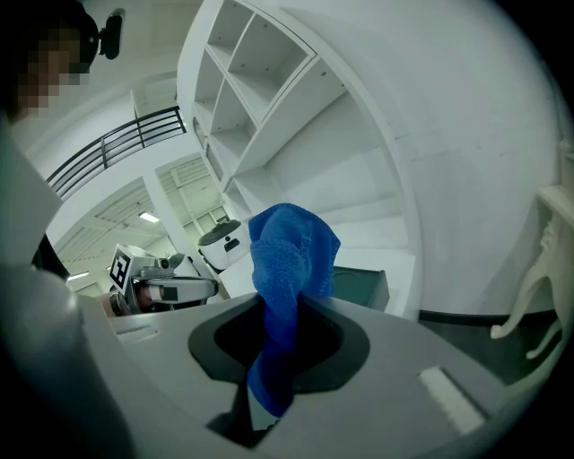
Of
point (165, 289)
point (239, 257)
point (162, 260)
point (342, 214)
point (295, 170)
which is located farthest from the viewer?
point (239, 257)

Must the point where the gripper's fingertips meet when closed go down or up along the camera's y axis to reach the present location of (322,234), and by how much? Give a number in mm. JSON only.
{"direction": "up", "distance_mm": 46}

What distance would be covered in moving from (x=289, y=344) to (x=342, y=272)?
0.223m

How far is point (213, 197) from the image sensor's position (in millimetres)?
3309

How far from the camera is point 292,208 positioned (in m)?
0.123

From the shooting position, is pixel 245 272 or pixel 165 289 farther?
pixel 245 272

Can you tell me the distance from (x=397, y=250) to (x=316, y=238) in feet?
1.149

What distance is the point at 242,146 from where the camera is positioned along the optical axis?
789 millimetres

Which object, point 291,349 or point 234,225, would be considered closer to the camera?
point 291,349

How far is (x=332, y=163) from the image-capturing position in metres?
0.562

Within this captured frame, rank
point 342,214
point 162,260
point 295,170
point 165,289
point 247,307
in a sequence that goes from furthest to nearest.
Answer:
1. point 295,170
2. point 342,214
3. point 162,260
4. point 165,289
5. point 247,307

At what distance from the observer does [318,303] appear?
0.257 feet

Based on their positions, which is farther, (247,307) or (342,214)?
(342,214)

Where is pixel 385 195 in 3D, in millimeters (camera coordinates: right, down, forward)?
(394, -121, 461)

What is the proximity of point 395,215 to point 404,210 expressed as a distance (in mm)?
245

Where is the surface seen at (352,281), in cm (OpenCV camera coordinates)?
(12.7, 10.6, 23.6)

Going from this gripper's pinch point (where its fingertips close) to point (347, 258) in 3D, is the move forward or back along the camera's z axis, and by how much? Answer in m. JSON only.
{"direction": "forward", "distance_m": 0.300}

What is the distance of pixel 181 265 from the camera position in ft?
3.354

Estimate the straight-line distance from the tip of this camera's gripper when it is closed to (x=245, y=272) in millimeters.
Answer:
703

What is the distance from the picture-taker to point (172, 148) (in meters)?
1.557

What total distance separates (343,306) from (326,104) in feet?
2.030

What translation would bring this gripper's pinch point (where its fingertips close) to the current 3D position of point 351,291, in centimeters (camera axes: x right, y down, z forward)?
(12.4, 6.5, 11.0)

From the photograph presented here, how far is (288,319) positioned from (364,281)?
0.650ft

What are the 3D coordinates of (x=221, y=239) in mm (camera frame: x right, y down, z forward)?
(-644, 136, 1285)

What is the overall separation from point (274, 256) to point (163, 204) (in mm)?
2308

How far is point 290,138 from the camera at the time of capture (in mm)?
616

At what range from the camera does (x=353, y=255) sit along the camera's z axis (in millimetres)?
402
